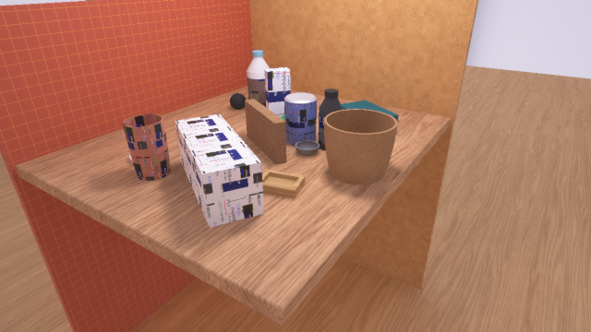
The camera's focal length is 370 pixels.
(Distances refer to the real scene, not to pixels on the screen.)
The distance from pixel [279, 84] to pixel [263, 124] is 21.2 cm.
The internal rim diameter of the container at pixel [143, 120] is 6.8 cm.
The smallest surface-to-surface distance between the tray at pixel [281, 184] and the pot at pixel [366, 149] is 5.7 cm.
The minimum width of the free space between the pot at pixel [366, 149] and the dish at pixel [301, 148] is 4.8 cm.
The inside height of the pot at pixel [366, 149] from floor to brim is 10.6 cm.
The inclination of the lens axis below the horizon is 27 deg.
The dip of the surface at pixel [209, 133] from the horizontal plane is 0 deg.
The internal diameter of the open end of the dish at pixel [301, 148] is 4.8 cm.
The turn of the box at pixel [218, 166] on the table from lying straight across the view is 65 deg.
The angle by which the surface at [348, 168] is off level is 80 deg.
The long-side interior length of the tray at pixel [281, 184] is 6.2 cm.
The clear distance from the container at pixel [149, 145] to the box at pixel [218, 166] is 2.3 cm.
